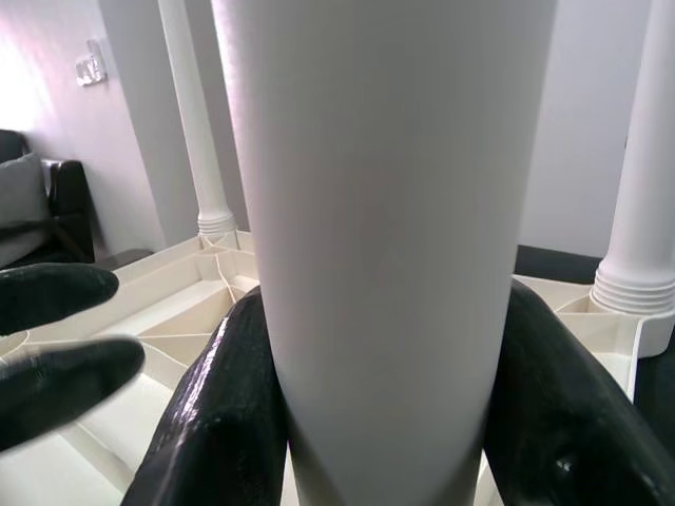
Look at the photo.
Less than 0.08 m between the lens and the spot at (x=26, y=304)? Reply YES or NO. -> NO
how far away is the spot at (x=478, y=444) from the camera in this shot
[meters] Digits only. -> 0.065
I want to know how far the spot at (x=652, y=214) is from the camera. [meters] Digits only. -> 0.287
